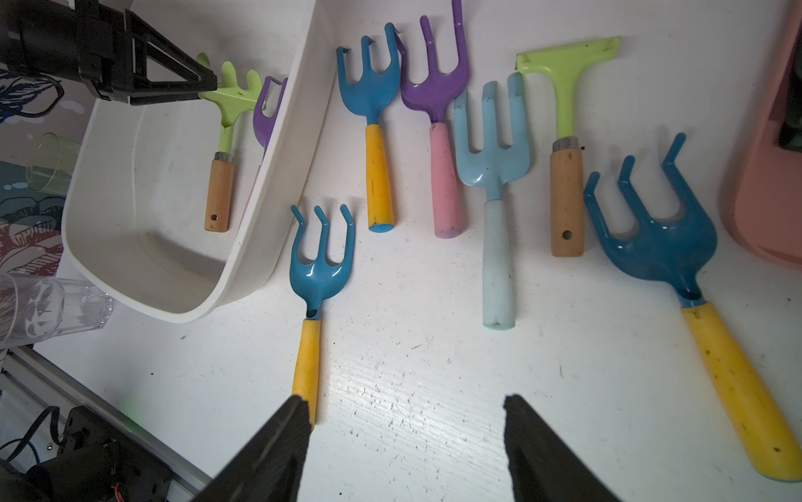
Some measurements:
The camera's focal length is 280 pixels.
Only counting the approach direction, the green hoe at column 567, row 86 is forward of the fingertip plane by 197 mm.
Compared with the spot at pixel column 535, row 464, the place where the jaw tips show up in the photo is higher.
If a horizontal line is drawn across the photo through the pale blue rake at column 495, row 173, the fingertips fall below it.
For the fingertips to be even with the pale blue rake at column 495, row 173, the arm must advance 190 mm.
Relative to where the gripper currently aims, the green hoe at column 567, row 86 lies 134 mm to the right and 96 mm up.
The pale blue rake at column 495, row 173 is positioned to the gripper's right.
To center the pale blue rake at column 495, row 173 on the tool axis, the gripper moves 83 mm to the right and 32 mm up.
